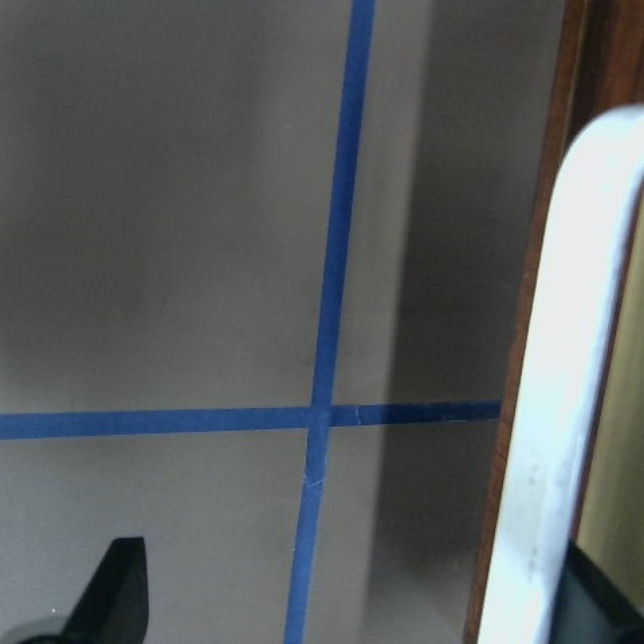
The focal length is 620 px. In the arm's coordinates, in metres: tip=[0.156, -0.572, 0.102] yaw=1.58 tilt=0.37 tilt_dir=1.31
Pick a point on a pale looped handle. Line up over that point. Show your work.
Pale looped handle: at (561, 336)
Where the gripper would land: (222, 412)
Error right in the picture: about 0.029 m
Error up in the picture: about 0.063 m
Picture right, in the arm's axes = (cos(yaw), sin(yaw)) = (cos(1.58), sin(1.58)) = (-0.009, 1.000)
Picture up, in the arm's axes = (-sin(yaw), cos(yaw)) = (-1.000, -0.009)
Move = error right * picture right + error up * picture up = 0.029 * (-0.009, 1.000) + 0.063 * (-1.000, -0.009) = (-0.063, 0.028) m
Target = tip + move = (0.156, -0.572) + (-0.063, 0.028) = (0.093, -0.544) m
Length of the move = sqrt((-0.063)^2 + 0.028^2) = 0.069 m
Lined up before moving (within 0.02 m)? 0.069 >= 0.02, so no
